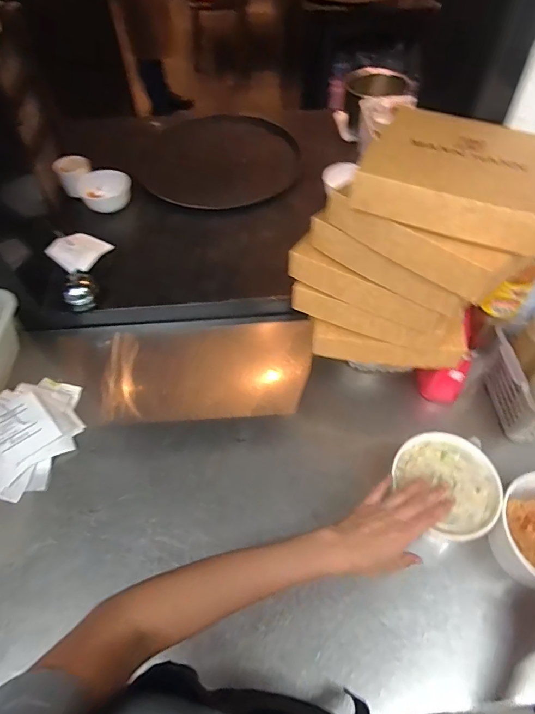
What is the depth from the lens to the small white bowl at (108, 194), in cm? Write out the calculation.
Edge pixels: (78, 191), (131, 191)
True size across the line of sight ≈ 11.7 cm
Apparent size = 131 − 78 = 53 px
Focal length ≈ 430 px
Distance from the camera = focal length × true size ÷ apparent size = 430 × 11.7 ÷ 53 = 94.9 cm
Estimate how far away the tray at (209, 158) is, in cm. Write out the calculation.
Edge pixels: (139, 164), (299, 164)
True size across the line of sight ≈ 38.5 cm
Apparent size = 299 − 139 = 160 px
Distance from the camera = focal length × true size ÷ apparent size = 430 × 38.5 ÷ 160 = 103.5 cm
